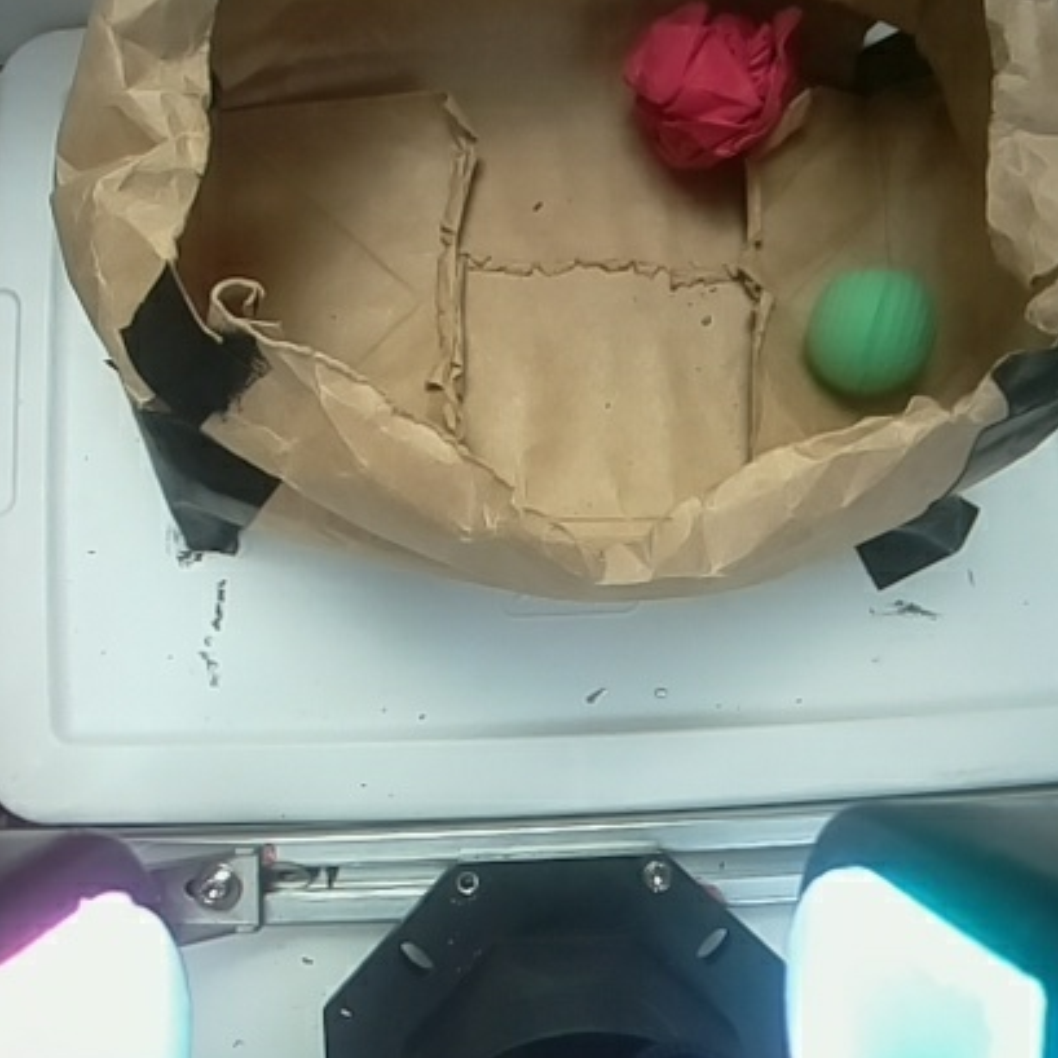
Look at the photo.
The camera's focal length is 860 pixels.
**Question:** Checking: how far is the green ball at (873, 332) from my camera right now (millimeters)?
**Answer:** 284 mm.

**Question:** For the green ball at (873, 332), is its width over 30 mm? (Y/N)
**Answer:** Y.

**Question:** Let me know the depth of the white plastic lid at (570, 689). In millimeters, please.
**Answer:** 298 mm.

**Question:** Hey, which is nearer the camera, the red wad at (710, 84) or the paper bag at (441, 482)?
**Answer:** The paper bag.

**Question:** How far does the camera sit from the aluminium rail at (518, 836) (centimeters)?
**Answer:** 29.7 cm.

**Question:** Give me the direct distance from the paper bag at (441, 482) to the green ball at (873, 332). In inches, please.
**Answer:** 7.4 in.

